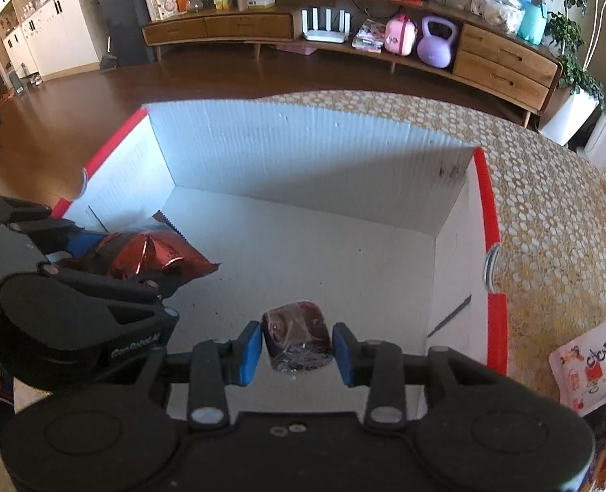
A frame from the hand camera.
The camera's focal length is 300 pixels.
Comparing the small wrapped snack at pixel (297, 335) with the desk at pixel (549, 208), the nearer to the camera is the small wrapped snack.
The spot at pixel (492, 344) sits 0.110 metres from the camera.
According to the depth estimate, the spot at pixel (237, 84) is 1.423 metres from the camera.
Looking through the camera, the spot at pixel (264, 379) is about 0.201 metres away.
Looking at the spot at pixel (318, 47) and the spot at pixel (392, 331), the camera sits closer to the spot at pixel (392, 331).
